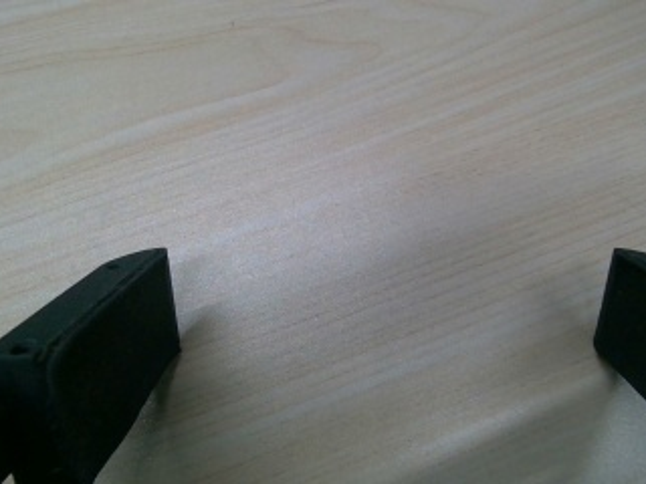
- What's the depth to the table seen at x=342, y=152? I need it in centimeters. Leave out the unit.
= 12.4
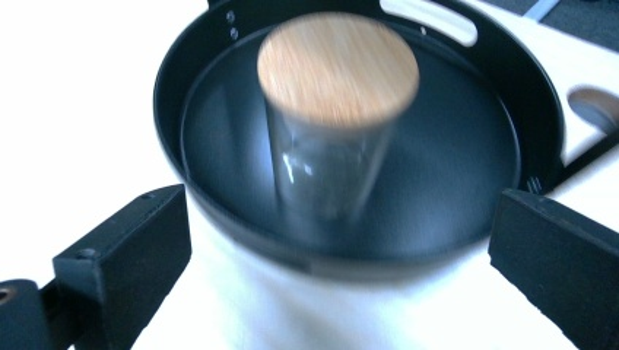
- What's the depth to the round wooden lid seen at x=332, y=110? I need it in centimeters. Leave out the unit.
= 12.9
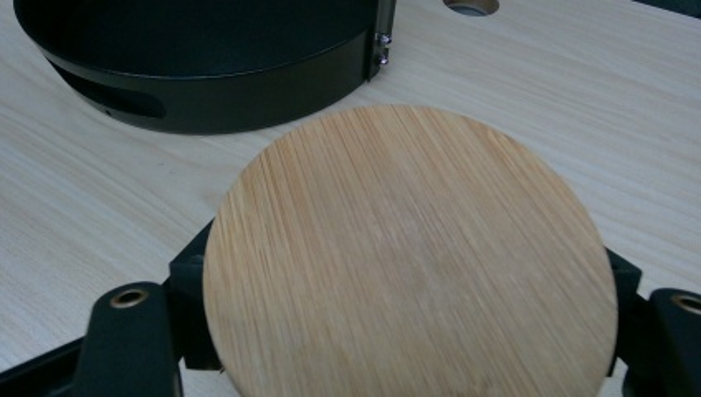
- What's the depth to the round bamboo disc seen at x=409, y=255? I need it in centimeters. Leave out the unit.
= 6.8
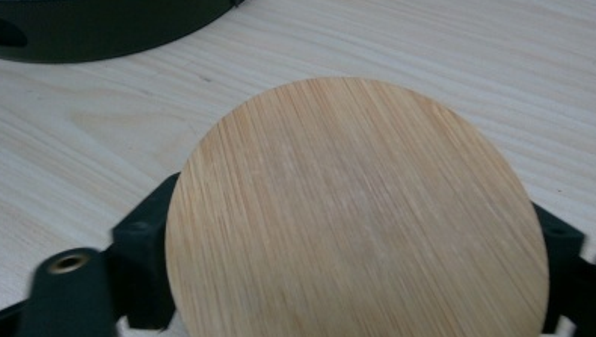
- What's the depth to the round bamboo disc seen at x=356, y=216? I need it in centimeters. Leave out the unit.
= 6.8
